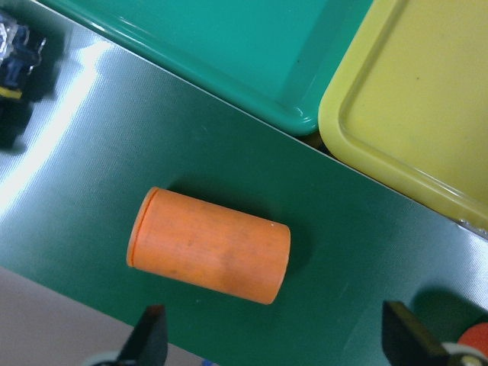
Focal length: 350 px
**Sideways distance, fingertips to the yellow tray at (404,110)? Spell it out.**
right: eleven centimetres

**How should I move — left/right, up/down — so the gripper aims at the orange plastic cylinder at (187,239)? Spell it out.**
left: four centimetres and up: three centimetres

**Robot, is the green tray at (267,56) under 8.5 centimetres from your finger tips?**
no

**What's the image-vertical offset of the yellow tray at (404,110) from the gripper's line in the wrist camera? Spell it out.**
up: ten centimetres

